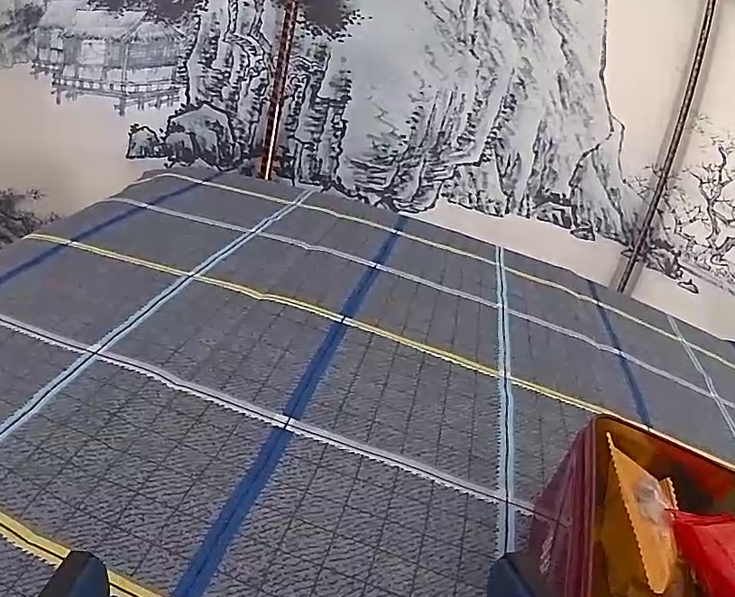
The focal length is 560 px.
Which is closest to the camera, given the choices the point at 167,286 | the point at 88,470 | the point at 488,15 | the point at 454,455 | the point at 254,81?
the point at 88,470

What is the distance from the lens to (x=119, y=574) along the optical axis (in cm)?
14.8

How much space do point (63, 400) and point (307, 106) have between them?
0.539 m

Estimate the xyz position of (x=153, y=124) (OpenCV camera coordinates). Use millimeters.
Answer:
(-277, -245, 690)

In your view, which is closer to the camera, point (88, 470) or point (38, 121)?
point (88, 470)

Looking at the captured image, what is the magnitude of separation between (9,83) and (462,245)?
0.690 m

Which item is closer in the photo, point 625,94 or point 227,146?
point 625,94

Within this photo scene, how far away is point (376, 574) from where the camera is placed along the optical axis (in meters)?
0.176

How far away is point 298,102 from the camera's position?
666 mm

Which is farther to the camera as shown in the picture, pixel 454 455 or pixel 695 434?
pixel 695 434

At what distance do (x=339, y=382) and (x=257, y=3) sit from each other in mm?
545

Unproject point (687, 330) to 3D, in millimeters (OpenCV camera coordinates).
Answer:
(358, 18, 548)

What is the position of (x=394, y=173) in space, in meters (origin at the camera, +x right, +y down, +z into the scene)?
(0.036, -0.159, 0.693)

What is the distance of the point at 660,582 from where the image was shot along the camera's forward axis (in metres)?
0.159

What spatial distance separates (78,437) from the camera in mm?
198

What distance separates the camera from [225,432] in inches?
8.84

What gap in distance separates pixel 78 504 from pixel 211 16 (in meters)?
0.636

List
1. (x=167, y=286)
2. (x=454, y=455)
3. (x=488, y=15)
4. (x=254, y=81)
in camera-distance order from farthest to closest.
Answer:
(x=254, y=81), (x=488, y=15), (x=167, y=286), (x=454, y=455)

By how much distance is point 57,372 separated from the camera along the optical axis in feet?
0.757

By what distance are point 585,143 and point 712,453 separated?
44.1 centimetres

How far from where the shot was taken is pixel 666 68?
1.934 feet

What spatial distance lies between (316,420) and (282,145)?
517 mm

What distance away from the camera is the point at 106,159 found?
0.715m
